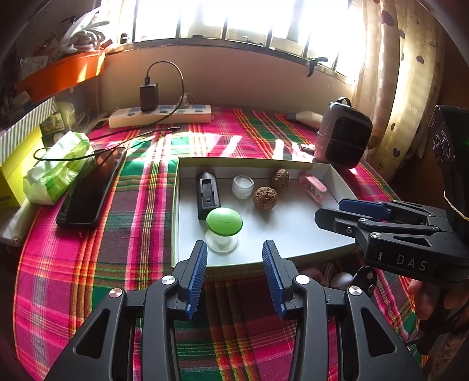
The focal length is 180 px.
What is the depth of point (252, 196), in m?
0.235
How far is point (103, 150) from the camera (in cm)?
24.0
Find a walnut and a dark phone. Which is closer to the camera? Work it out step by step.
Walnut: at (264, 196), depth ≈ 20.7 cm
Dark phone: at (82, 207), depth ≈ 16.8 cm
Compare the depths: 16.8 < 20.7
Closer to the camera: dark phone
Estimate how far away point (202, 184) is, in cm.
20.8
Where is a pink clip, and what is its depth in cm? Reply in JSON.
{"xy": [313, 187], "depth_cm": 24.3}
